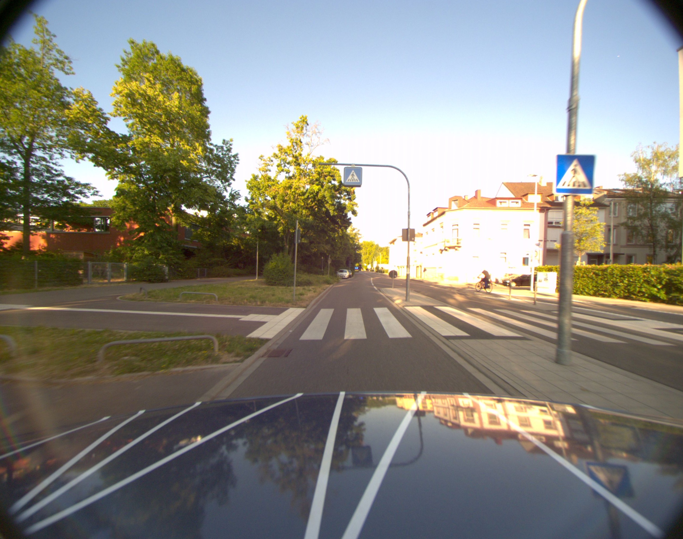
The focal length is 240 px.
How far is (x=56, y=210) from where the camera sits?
19834 mm

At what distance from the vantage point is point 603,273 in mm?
13229

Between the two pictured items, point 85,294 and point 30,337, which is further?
point 85,294

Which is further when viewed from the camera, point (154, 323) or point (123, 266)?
point (123, 266)

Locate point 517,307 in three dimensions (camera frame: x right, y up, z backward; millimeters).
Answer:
(7891, -1575, -10846)

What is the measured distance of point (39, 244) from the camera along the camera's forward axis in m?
33.0

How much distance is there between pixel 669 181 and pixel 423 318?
145 feet

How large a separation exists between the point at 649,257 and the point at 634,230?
724 cm

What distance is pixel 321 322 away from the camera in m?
7.65

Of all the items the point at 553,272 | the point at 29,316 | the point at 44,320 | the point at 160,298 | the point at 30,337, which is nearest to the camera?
the point at 30,337

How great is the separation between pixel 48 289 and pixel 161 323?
41.2 ft

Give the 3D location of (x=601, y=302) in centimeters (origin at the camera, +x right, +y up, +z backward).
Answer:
(1282, -151, -1188)

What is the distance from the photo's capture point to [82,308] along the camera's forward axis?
28.1 feet

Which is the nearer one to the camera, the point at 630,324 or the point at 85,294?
the point at 630,324

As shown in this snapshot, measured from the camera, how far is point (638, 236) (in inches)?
1280

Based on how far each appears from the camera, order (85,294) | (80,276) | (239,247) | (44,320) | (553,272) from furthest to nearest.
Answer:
(239,247) → (553,272) → (80,276) → (85,294) → (44,320)

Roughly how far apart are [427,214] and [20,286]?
43500 millimetres

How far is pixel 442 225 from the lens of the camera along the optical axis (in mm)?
33939

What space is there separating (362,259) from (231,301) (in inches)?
2755

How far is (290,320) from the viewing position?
786cm

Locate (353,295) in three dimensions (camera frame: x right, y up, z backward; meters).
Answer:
(0.62, -1.40, -14.13)

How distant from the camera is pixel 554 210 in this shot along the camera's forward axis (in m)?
32.9

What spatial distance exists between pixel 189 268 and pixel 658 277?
107ft
